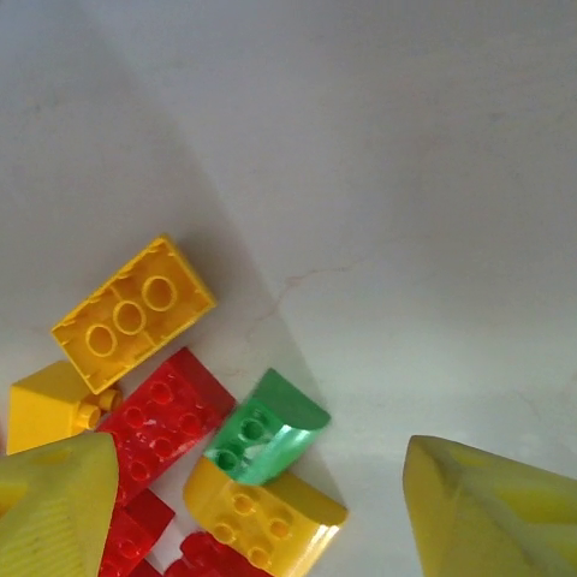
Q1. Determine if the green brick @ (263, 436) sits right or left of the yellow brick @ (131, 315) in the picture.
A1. Right.

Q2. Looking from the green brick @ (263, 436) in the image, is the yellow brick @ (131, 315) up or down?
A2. Up.

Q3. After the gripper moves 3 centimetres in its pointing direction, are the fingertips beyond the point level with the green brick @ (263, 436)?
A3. No.

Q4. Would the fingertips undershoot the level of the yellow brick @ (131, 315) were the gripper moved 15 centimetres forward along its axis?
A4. No.

